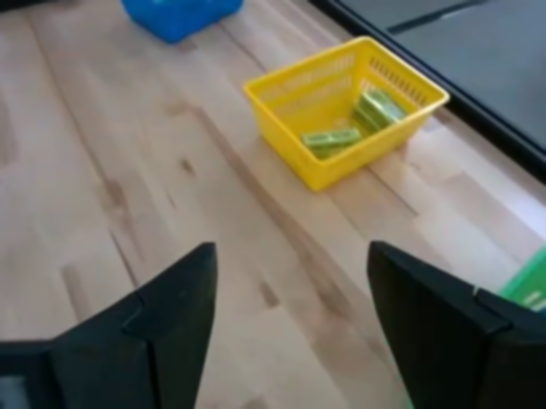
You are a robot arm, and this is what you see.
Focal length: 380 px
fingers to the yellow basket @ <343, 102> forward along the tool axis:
13 in.
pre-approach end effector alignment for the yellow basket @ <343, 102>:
Right by 3 in; up by 0 in.
